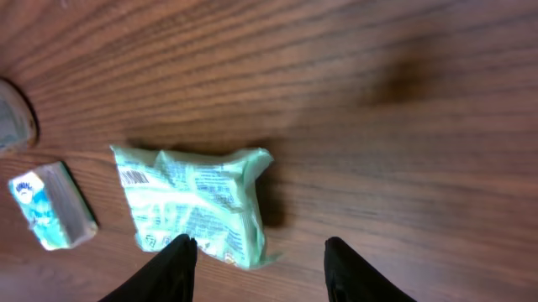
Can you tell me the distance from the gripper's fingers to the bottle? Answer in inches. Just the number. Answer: 9.6
